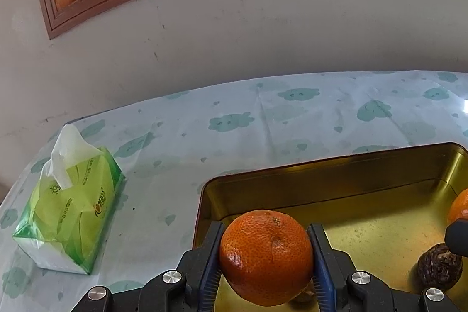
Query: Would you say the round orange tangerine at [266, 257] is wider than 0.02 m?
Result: Yes.
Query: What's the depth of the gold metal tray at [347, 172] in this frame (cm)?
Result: 21 cm.
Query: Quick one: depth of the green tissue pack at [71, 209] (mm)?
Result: 183 mm.
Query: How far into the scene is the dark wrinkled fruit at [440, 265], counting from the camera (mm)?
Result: 136 mm.
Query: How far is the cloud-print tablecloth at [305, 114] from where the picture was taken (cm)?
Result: 35 cm.
